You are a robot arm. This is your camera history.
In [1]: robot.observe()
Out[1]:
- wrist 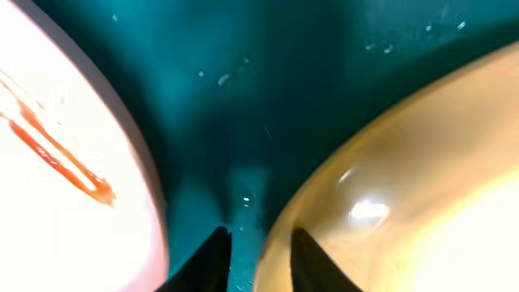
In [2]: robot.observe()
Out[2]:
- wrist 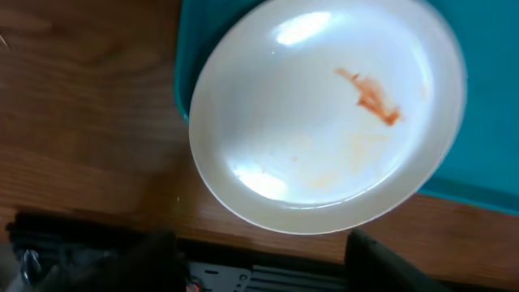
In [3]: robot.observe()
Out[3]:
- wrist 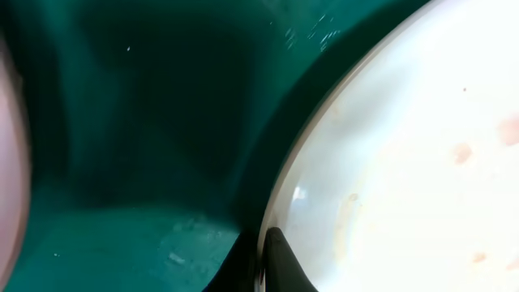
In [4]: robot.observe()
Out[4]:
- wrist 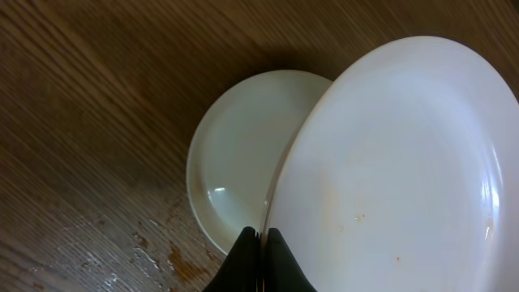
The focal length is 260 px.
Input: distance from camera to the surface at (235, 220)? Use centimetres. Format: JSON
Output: {"answer_cm": 25.6}
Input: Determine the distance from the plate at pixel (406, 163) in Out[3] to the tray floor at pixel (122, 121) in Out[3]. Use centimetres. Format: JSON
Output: {"answer_cm": 9.3}
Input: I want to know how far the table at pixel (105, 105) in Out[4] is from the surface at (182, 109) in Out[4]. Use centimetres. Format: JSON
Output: {"answer_cm": 6.4}
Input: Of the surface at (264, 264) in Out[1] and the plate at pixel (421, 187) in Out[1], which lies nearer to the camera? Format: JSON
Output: {"answer": "plate at pixel (421, 187) in Out[1]"}
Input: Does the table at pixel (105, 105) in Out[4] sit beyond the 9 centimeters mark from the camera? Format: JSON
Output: {"answer": true}
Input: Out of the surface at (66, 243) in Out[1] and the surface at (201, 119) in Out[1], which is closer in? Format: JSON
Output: {"answer": "surface at (201, 119) in Out[1]"}
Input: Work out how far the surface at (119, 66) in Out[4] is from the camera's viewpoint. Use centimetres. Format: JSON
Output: {"answer_cm": 22.8}
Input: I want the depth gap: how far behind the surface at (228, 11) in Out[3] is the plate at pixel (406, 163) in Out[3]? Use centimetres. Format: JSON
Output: {"answer_cm": 2.1}
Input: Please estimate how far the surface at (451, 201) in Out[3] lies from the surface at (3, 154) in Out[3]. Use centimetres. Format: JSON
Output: {"answer_cm": 14.9}
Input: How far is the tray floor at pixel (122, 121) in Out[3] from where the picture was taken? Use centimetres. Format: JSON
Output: {"answer_cm": 7.7}
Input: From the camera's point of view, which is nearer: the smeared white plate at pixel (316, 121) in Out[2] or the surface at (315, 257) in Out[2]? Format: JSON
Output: {"answer": "smeared white plate at pixel (316, 121) in Out[2]"}
